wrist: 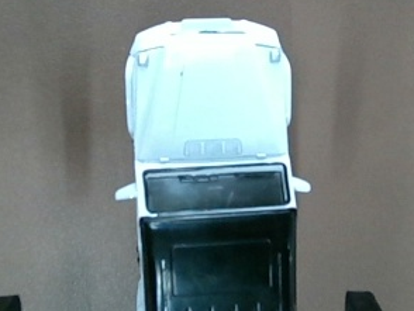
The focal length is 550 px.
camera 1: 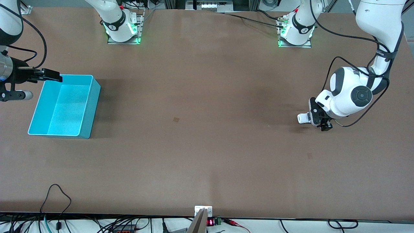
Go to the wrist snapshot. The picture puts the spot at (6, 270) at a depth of 20.2 cm.
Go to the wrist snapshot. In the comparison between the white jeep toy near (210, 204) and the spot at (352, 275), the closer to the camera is the white jeep toy near (210, 204).
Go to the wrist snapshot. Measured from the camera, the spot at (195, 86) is 15.7 cm away.
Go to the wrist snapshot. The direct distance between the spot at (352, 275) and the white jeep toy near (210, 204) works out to 8.9 cm.
